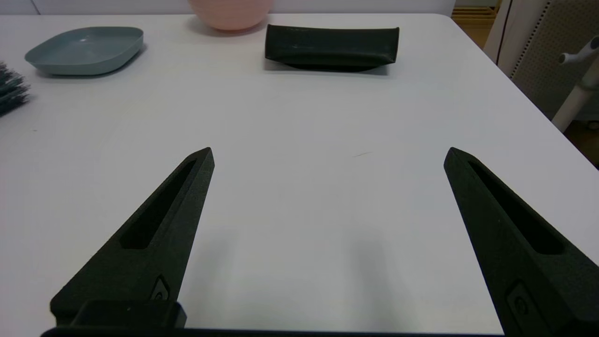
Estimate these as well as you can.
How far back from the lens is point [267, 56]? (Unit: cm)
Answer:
37.9 centimeters
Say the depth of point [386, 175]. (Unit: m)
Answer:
0.257 meters
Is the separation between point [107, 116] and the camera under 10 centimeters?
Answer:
no
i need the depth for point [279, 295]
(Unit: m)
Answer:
0.189 meters
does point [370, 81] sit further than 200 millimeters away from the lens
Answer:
yes
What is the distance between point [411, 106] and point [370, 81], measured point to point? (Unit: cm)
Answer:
6.4 centimeters
